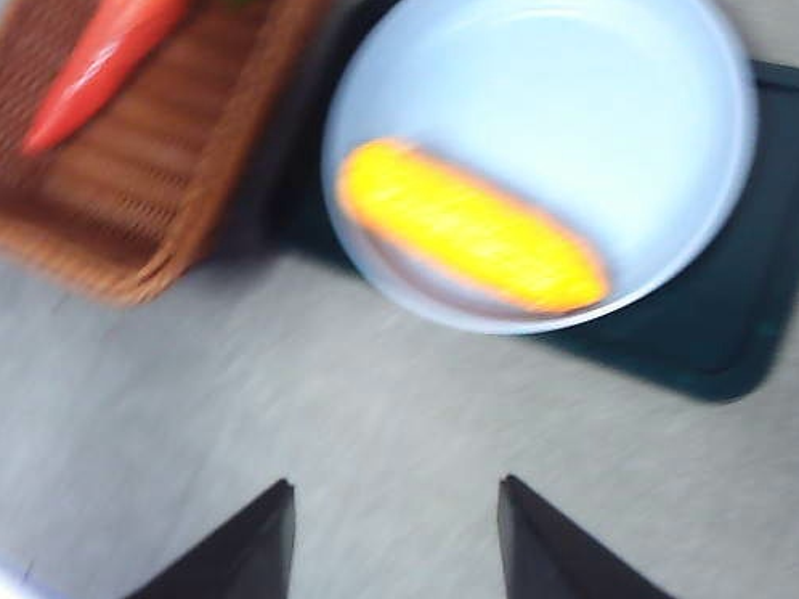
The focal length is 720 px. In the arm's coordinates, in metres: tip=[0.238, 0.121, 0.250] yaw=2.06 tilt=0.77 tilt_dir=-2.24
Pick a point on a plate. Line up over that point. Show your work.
Plate: at (575, 74)
Spot straight below the gripper: (570, 544)
Gap right in the image ~ 0.019 m
Gap up in the image ~ 0.232 m
Image right, in the arm's axes = (cos(yaw), sin(yaw)) = (cos(2.06), sin(2.06)) = (-0.470, 0.883)
Image up, in the arm's axes = (-sin(yaw), cos(yaw)) = (-0.883, -0.470)
Move = gap right * image right + gap up * image up = 0.019 * (-0.470, 0.883) + 0.232 * (-0.883, -0.470) = (-0.214, -0.092) m
New position = tip + move = (0.238, 0.121) + (-0.214, -0.092) = (0.024, 0.029) m
Distance to move = sqrt((-0.214)**2 + (-0.092)**2) = 0.233 m
Lined up before moving (within 0.02 m)? 0.233 >= 0.02, so no
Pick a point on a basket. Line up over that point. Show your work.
Basket: at (111, 169)
Spot straight below the gripper: (570, 544)
Gap right in the image ~ -0.256 m
Gap up in the image ~ 0.217 m
Image right, in the arm's axes = (cos(yaw), sin(yaw)) = (cos(2.06), sin(2.06)) = (-0.470, 0.883)
Image up, in the arm's axes = (-sin(yaw), cos(yaw)) = (-0.883, -0.470)
Move = gap right * image right + gap up * image up = -0.256 * (-0.470, 0.883) + 0.217 * (-0.883, -0.470) = (-0.071, -0.328) m
New position = tip + move = (0.238, 0.121) + (-0.071, -0.328) = (0.167, -0.207) m
Distance to move = sqrt((-0.071)**2 + (-0.328)**2) = 0.336 m
Lined up before moving (within 0.02 m)? 0.336 >= 0.02, so no
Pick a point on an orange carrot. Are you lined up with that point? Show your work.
Orange carrot: at (101, 48)
Spot straight below the gripper: (570, 544)
Gap right in the image ~ -0.244 m
Gap up in the image ~ 0.275 m
Image right, in the arm's axes = (cos(yaw), sin(yaw)) = (cos(2.06), sin(2.06)) = (-0.470, 0.883)
Image up, in the arm's axes = (-sin(yaw), cos(yaw)) = (-0.883, -0.470)
Move = gap right * image right + gap up * image up = -0.244 * (-0.470, 0.883) + 0.275 * (-0.883, -0.470) = (-0.128, -0.345) m
New position = tip + move = (0.238, 0.121) + (-0.128, -0.345) = (0.110, -0.224) m
Distance to move = sqrt((-0.128)**2 + (-0.345)**2) = 0.368 m
Lined up (within 0.02 m)? 0.368 >= 0.02, so no
